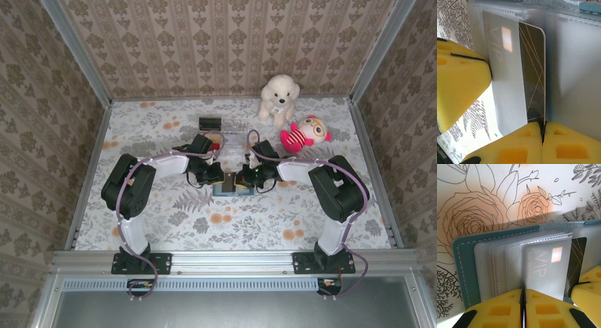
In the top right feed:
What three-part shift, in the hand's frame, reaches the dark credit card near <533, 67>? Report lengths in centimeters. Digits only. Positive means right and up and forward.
[-0.4, 3.3, 0.3]
